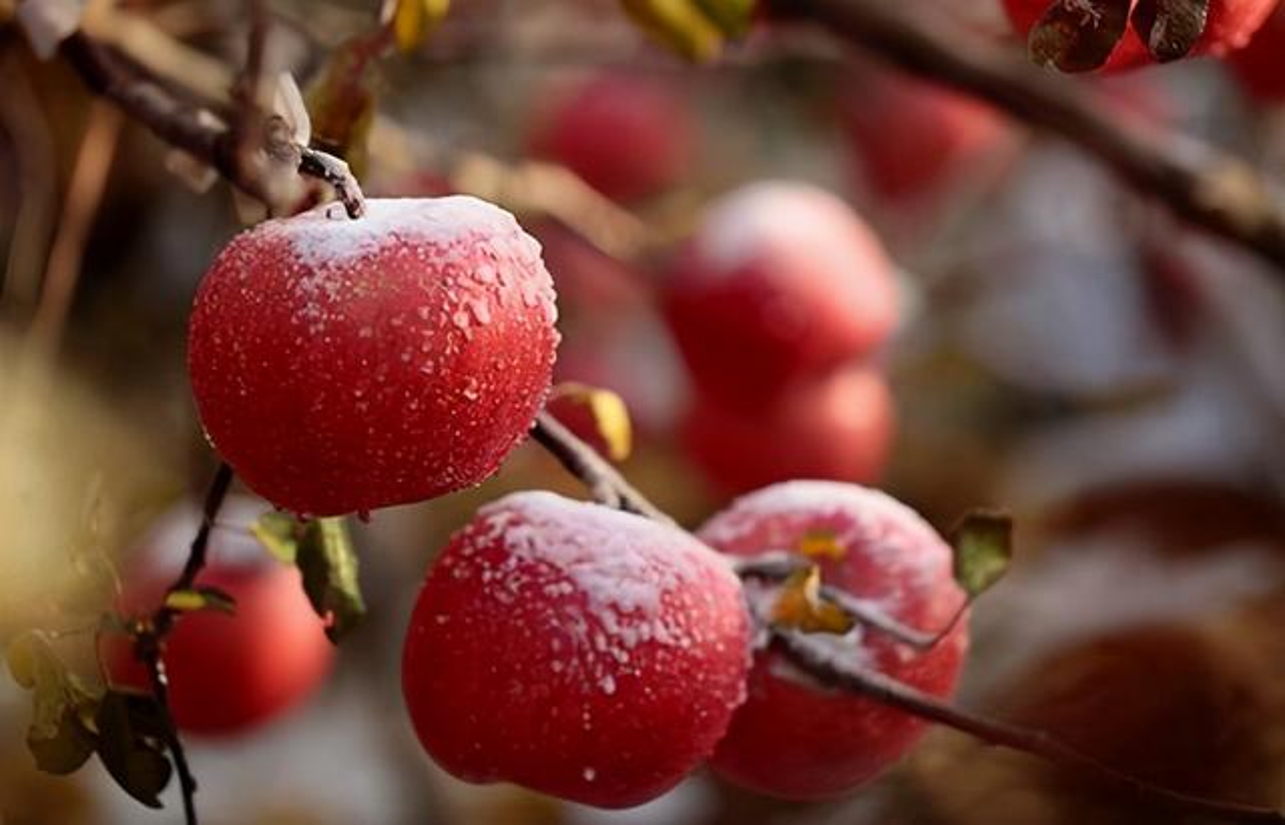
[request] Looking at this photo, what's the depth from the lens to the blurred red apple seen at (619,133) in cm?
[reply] 155.9 cm
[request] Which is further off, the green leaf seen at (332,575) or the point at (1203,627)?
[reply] The point at (1203,627)
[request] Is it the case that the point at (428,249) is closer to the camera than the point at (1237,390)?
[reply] Yes
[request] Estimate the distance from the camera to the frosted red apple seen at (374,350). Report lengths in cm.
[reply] 68.0 cm
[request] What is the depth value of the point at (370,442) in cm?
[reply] 68.4 cm
